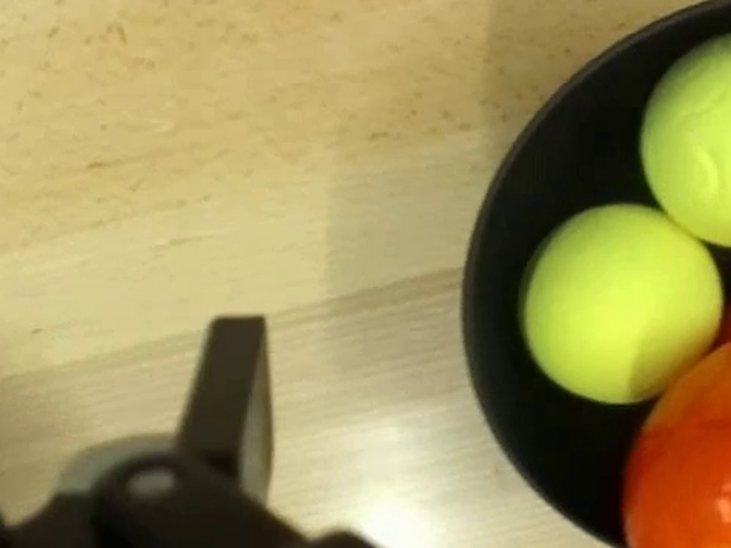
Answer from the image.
For my depth test, please say which of the spot at pixel column 152, row 340 and the spot at pixel column 722, row 333 is the farther object.
(A) the spot at pixel column 152, row 340
(B) the spot at pixel column 722, row 333
Answer:
(A) the spot at pixel column 152, row 340
Distance between the spot at pixel column 512, row 372 and the spot at pixel column 125, row 329 please
(A) 255 millimetres
(B) 142 millimetres
Answer:
(B) 142 millimetres
Looking at this photo, what's the depth of the spot at pixel column 512, row 372?
(A) 339 millimetres
(B) 636 millimetres
Answer:
(A) 339 millimetres
Estimate depth: the spot at pixel column 361, row 174.
(A) 371 millimetres
(B) 216 millimetres
Answer:
(A) 371 millimetres
how far away is the spot at pixel column 413, row 409 from the camera in this shot
(A) 390 millimetres
(B) 661 millimetres
Answer:
(A) 390 millimetres
How far does the spot at pixel column 125, row 329 lie from the point of view of this shot?
(A) 398 millimetres
(B) 729 millimetres
Answer:
(A) 398 millimetres
For the log: distance between the spot at pixel column 413, row 409 and the spot at pixel column 361, row 174?
(A) 40 millimetres
(B) 84 millimetres
Answer:
(B) 84 millimetres
is the camera less than 200 millimetres away from the spot at pixel column 238, row 91
(A) Yes
(B) No
Answer:
(B) No
